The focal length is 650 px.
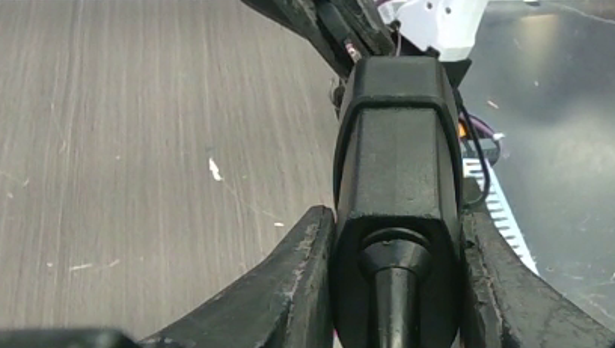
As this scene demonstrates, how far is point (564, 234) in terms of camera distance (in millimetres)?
628

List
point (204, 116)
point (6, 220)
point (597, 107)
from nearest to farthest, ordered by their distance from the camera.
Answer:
1. point (6, 220)
2. point (204, 116)
3. point (597, 107)

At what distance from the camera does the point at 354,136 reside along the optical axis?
0.413ft

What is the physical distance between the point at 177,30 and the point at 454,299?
729 millimetres

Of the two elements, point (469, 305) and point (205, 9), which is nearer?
point (469, 305)

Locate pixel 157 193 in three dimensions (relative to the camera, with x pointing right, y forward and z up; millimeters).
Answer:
(-137, 638, -18)

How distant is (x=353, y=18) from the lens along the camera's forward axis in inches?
7.33

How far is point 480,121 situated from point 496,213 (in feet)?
0.411

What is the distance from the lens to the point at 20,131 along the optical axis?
67.8 cm

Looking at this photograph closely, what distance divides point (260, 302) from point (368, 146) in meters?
0.041

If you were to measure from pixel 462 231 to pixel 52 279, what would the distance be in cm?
51.6

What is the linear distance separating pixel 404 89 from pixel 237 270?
0.474m

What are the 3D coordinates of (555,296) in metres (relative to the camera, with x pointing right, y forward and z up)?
(0.036, 0.091, -0.018)

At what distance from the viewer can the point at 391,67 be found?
140mm

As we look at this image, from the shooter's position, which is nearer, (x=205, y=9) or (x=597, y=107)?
(x=597, y=107)

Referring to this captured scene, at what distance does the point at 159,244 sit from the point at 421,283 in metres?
0.517

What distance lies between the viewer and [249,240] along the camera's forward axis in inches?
24.01

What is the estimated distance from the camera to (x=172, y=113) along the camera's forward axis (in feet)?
2.319

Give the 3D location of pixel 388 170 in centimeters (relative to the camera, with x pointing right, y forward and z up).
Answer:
(1.5, 11.7, 0.1)

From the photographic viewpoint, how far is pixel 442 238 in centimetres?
10.9

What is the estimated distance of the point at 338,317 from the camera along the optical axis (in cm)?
12.0

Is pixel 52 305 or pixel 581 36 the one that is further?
pixel 581 36

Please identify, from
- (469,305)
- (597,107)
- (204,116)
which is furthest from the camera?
(597,107)
